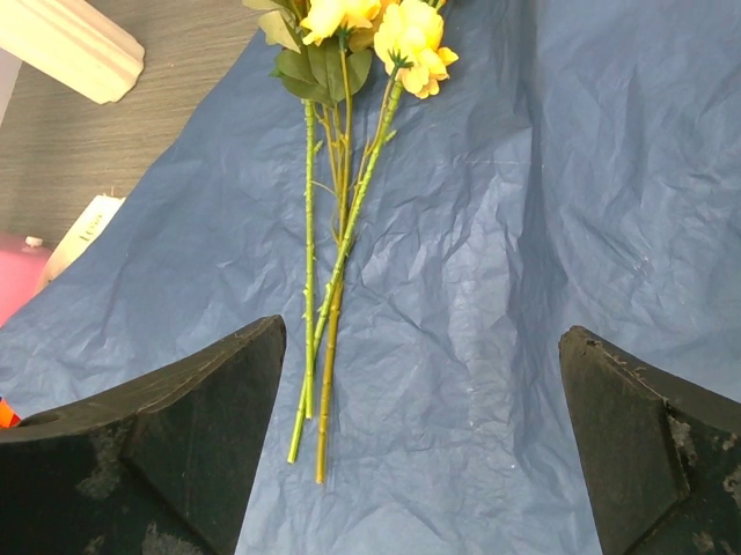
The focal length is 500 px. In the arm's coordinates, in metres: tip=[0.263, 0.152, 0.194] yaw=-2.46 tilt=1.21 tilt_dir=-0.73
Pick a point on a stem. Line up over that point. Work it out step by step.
Stem: pixel (308, 104)
Where the gripper would land: (528, 382)
Gap right in the picture ≈ -0.169 m
Gap up in the picture ≈ 0.233 m
Picture right, in the arm's axes = (cos(yaw), sin(yaw)) = (cos(-2.46), sin(-2.46)) = (-0.777, -0.630)
Picture up, in the arm's axes = (-sin(yaw), cos(yaw)) = (0.630, -0.777)
Move = gap right × picture right + gap up × picture up = -0.169 × (-0.777, -0.630) + 0.233 × (0.630, -0.777) = (0.278, -0.075) m
Goal = tip + move = (0.263, 0.152) + (0.278, -0.075) = (0.541, 0.077) m
Distance to move = √(0.278² + (-0.075)²) = 0.288 m
Lined up to begin with (within 0.02 m)? 0.288 ≥ 0.02, so no
